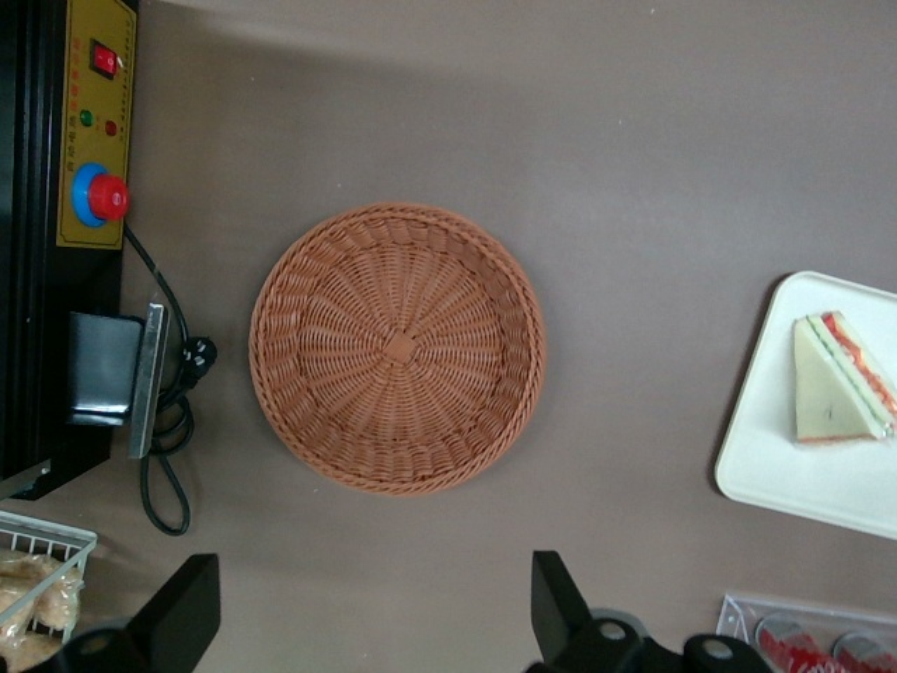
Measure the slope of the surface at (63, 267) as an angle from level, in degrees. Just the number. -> 89
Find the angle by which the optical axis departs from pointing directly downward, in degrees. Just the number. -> 7
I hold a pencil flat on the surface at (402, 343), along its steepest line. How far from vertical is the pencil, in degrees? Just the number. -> 89
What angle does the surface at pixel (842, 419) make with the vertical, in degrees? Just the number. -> 7
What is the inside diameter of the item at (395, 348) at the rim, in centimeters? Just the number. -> 27.0
